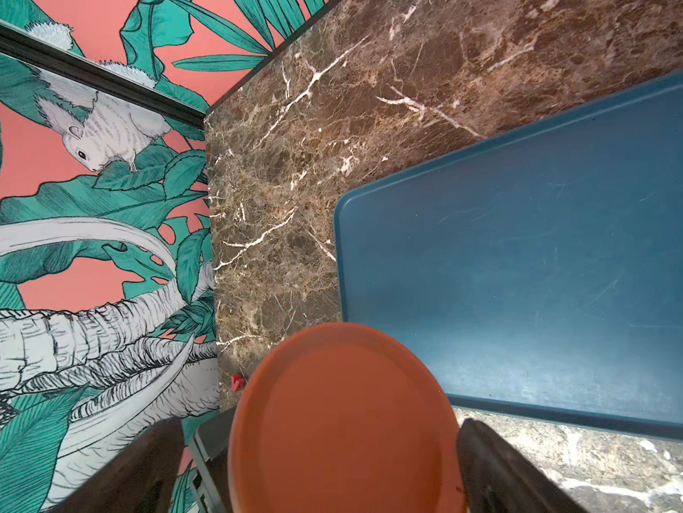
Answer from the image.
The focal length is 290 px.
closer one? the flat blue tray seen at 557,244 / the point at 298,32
the flat blue tray seen at 557,244
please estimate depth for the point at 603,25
11.2 inches
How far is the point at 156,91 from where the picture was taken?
24.8 inches
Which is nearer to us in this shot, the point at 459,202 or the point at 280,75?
the point at 459,202
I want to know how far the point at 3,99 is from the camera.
17.6 inches
